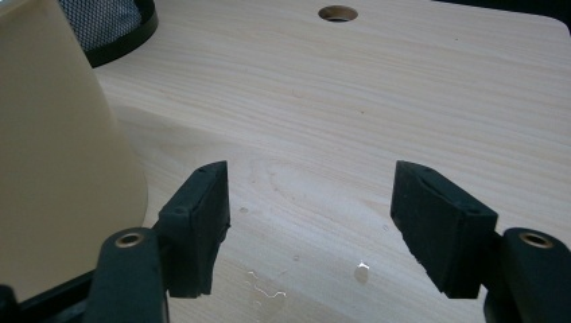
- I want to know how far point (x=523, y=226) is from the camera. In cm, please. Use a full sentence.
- The distance from the camera to point (x=523, y=226) is 17.5 cm.
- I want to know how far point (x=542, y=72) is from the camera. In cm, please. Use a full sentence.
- The distance from the camera to point (x=542, y=72) is 27.4 cm.
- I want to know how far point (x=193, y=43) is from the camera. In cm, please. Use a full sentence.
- The distance from the camera to point (x=193, y=43) is 32.9 cm.
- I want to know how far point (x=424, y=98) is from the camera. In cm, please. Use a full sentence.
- The distance from the camera to point (x=424, y=98) is 25.4 cm.
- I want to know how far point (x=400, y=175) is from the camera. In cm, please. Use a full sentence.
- The distance from the camera to point (x=400, y=175) is 9.6 cm.
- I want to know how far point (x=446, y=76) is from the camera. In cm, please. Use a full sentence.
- The distance from the camera to point (x=446, y=76) is 27.4 cm.
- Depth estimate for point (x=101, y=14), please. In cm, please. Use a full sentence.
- The range from the camera to point (x=101, y=14) is 29.1 cm.
